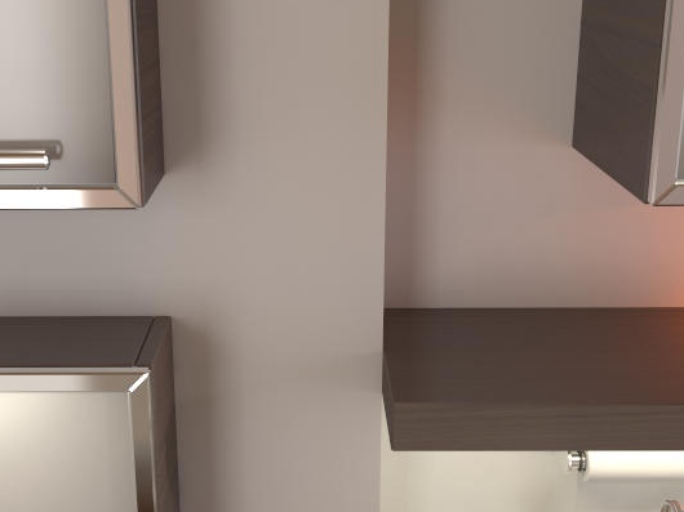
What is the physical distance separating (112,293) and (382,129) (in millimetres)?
329

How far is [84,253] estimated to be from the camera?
1.19 m

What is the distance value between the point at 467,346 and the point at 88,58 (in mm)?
511

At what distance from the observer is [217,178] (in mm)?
1171

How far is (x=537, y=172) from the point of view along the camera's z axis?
1332mm

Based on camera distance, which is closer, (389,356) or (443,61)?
(389,356)

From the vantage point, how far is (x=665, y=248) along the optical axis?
4.46 ft

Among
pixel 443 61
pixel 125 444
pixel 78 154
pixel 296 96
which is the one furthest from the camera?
pixel 443 61

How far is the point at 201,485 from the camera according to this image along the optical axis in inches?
49.6

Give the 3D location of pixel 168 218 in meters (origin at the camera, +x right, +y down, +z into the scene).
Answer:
(-0.18, -0.04, 1.18)

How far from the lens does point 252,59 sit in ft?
3.75

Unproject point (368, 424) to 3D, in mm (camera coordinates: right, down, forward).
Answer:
(29, 185, 1247)

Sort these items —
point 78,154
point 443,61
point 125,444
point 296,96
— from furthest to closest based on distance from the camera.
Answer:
point 443,61, point 296,96, point 125,444, point 78,154

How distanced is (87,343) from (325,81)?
0.35m

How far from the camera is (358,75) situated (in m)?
1.15

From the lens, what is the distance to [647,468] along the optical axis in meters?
1.33

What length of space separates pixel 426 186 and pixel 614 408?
370 mm

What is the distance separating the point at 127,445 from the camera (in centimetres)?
107

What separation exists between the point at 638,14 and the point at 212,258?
0.48 meters

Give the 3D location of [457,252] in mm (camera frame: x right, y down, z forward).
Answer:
(135, -4, 1354)

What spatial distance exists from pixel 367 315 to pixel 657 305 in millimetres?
384

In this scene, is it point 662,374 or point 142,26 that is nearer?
point 142,26

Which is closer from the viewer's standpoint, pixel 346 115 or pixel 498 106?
pixel 346 115
